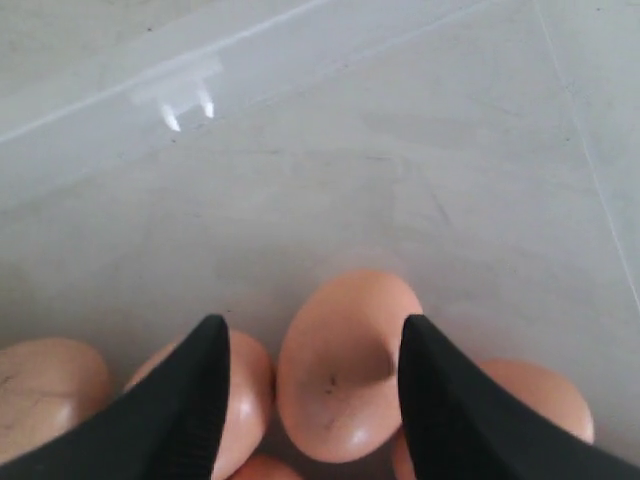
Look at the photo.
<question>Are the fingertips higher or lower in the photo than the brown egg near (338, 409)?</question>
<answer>Higher.</answer>
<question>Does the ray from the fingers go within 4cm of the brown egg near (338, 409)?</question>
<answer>Yes.</answer>
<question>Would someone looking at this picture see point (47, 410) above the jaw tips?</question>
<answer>No.</answer>
